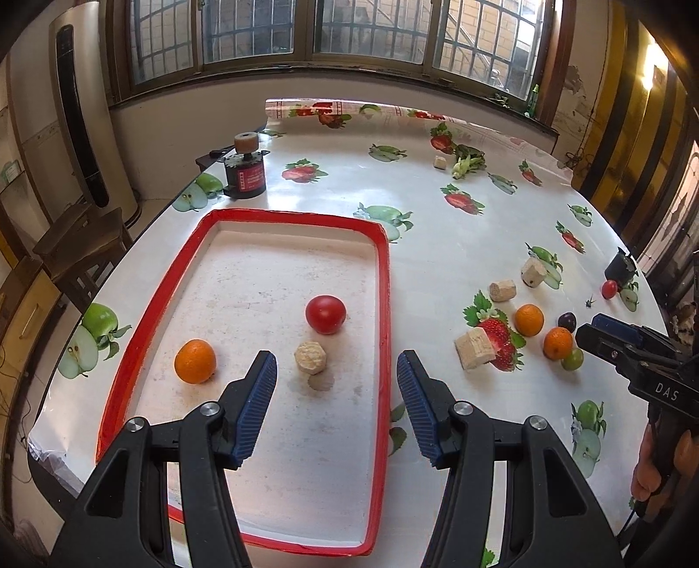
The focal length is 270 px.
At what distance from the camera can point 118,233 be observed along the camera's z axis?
2.428ft

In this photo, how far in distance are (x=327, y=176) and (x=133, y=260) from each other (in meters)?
0.310

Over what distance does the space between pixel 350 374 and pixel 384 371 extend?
0.103 ft

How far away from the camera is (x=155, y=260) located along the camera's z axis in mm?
261

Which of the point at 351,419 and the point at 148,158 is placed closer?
the point at 351,419

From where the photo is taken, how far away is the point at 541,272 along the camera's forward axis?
0.857 feet

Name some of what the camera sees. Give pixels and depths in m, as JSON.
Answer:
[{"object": "pale hexagonal block", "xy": [310, 356], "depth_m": 0.194}]

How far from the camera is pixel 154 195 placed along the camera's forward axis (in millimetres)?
1643

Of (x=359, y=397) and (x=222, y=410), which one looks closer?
(x=222, y=410)

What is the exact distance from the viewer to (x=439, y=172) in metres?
0.459

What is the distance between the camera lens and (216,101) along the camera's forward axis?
111.9cm

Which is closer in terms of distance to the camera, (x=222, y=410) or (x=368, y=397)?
(x=222, y=410)

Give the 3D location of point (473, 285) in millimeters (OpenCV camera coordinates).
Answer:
(155, -1, 276)

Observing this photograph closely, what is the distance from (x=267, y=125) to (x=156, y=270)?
0.462m

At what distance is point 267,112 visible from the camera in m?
0.460

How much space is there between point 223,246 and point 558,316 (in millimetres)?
422

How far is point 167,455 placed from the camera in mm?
59

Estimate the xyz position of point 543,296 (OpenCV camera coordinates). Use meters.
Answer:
(0.270, 0.013, 0.274)
